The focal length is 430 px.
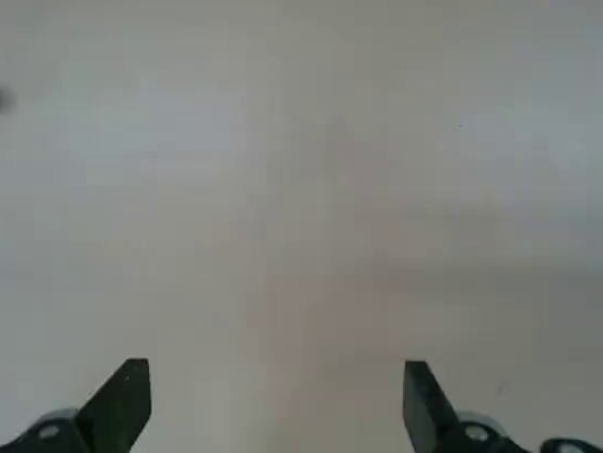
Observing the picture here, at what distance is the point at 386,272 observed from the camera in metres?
0.63

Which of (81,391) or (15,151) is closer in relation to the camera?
(15,151)

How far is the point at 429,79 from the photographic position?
1.948 ft

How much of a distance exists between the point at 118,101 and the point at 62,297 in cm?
30.3

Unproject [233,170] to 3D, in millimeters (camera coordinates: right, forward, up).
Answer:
(-98, 617, 79)

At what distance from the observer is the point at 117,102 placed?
608 mm

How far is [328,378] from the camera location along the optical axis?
649mm

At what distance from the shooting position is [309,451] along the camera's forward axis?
66.4cm

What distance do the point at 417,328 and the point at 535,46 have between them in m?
0.43

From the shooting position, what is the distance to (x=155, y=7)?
0.59m

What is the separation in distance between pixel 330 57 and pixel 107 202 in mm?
380

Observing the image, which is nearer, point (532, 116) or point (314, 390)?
point (532, 116)

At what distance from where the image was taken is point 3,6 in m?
0.59

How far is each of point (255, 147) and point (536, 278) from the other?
0.45 meters

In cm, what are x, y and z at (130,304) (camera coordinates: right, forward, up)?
(-25.5, 64.3, -11.6)

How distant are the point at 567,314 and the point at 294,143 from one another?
47.1 cm

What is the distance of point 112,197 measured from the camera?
625 mm

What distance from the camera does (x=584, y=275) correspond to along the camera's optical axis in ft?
2.03

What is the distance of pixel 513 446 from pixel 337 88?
1.826ft

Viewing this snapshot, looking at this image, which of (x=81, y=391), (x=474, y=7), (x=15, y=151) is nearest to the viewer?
(x=474, y=7)

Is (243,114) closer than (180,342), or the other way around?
(243,114)

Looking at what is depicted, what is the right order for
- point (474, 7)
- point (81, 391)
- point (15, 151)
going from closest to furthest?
point (474, 7) < point (15, 151) < point (81, 391)

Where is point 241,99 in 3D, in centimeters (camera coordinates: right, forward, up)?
(-8.3, 60.5, 17.8)
